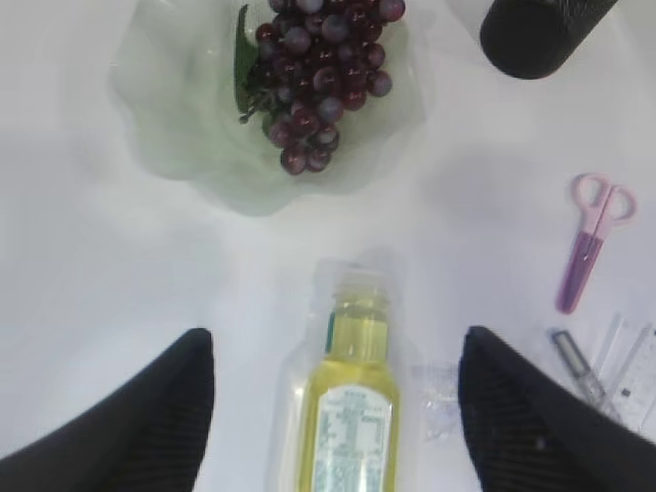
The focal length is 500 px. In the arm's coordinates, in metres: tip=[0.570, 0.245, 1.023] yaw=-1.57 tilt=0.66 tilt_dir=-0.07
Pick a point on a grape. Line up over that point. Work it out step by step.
Grape: pixel (333, 28)
Going straight down, the gripper lands at: (313, 380)
Gap right in the image ≈ 0.008 m
Gap up in the image ≈ 0.228 m
Image right, in the arm's axes = (cos(yaw), sin(yaw)) = (cos(-1.57), sin(-1.57)) = (0.001, -1.000)
Image up, in the arm's axes = (-sin(yaw), cos(yaw)) = (1.000, 0.001)
Move = gap right · image right + gap up · image up = 0.008 · (0.001, -1.000) + 0.228 · (1.000, 0.001) = (0.228, -0.008) m
Goal = tip + move = (0.570, 0.245) + (0.228, -0.008) = (0.798, 0.237) m
Distance to move = √(0.228² + (-0.008)²) = 0.228 m
Already lined up (within 0.02 m)? 0.228 ≥ 0.02, so no
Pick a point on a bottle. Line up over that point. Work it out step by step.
Bottle: pixel (350, 433)
Going straight down, the gripper lands at: (313, 380)
Gap right in the image ≈ 0.022 m
Gap up in the image ≈ -0.030 m
Image right, in the arm's axes = (cos(yaw), sin(yaw)) = (cos(-1.57), sin(-1.57)) = (0.001, -1.000)
Image up, in the arm's axes = (-sin(yaw), cos(yaw)) = (1.000, 0.001)
Move = gap right · image right + gap up · image up = 0.022 · (0.001, -1.000) + (-0.030) · (1.000, 0.001) = (-0.030, -0.022) m
Goal = tip + move = (0.570, 0.245) + (-0.030, -0.022) = (0.540, 0.223) m
Distance to move = √((-0.030)² + (-0.022)²) = 0.037 m
Already lined up (within 0.02 m)? 0.037 ≥ 0.02, so no
